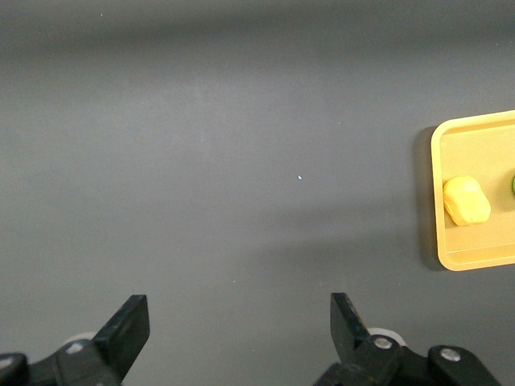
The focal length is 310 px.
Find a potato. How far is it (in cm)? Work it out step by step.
Pixel: (466, 201)
Opposite edges: (453, 178), (476, 224)
Size in the image = √((476 - 453)² + (224 - 178)²) = 51 px
Actual size ≈ 8.4 cm
Distance from the camera = focal length · actual size / size in the image = 310 · 8.4 / 51 = 51.1 cm
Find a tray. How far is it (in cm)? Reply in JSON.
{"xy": [474, 254], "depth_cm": 56.2}
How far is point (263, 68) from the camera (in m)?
0.525
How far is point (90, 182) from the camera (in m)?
0.555
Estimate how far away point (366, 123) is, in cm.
53.8
